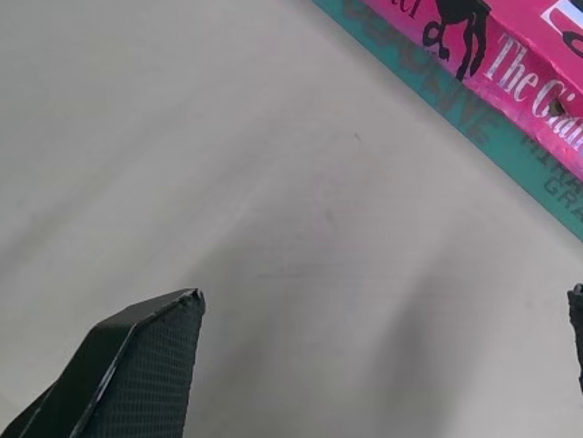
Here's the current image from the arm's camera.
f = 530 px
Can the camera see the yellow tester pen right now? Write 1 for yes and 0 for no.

0

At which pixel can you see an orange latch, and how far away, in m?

no orange latch in this image

